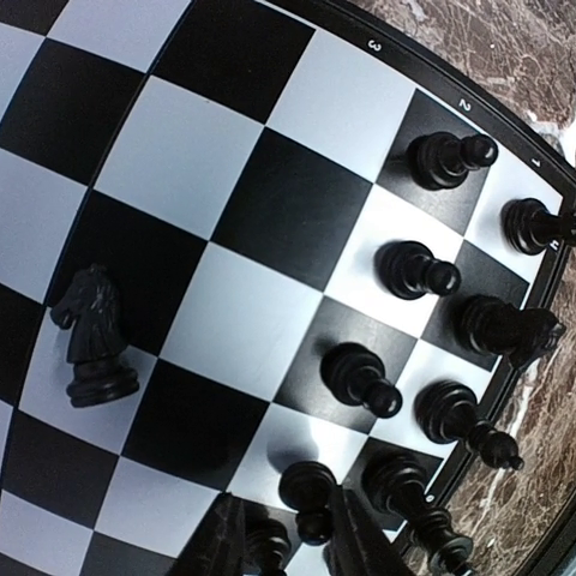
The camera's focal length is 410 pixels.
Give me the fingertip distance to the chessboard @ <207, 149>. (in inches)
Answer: 3.5 inches.
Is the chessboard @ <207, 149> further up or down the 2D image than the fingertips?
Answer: Up.
